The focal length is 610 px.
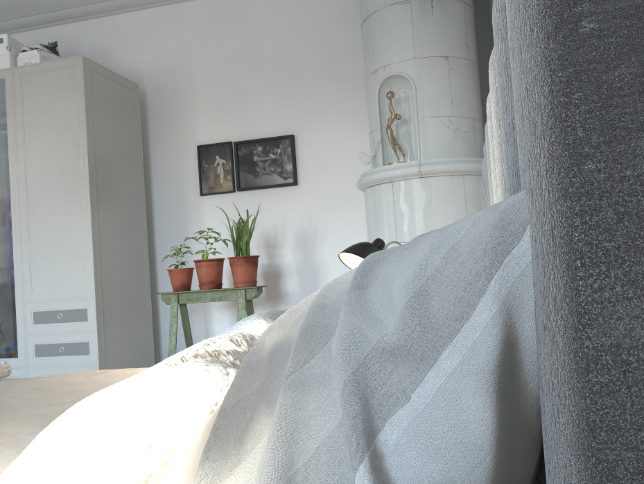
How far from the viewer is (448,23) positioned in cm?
314

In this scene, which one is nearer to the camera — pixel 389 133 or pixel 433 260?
pixel 433 260

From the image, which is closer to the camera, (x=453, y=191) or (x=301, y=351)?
(x=301, y=351)

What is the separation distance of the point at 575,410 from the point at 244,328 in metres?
1.00

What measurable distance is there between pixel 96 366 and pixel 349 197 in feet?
5.94

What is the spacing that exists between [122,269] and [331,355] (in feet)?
11.8

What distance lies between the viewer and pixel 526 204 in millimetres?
351

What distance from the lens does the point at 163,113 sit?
4.26 meters

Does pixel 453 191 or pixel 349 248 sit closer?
pixel 349 248

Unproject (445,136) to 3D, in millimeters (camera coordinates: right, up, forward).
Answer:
(622, 531, 3095)

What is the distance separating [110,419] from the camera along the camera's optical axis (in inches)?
27.0

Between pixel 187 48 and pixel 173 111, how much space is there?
1.45 ft

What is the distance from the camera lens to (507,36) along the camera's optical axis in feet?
1.49

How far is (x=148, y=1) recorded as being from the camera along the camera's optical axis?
425cm

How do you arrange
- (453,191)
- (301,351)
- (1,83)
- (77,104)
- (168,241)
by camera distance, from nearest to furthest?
(301,351)
(453,191)
(77,104)
(168,241)
(1,83)

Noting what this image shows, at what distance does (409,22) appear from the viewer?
313cm

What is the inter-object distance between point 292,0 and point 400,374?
4037 millimetres

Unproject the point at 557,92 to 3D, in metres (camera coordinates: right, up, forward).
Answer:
(0.11, 0.07, 0.27)

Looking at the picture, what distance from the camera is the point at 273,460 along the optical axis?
411 millimetres

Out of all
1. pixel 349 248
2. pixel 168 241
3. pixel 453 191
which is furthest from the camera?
pixel 168 241

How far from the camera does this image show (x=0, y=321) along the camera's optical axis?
560cm

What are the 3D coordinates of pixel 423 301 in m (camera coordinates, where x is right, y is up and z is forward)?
(0.06, -0.04, 0.39)

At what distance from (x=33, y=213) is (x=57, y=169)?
303 mm
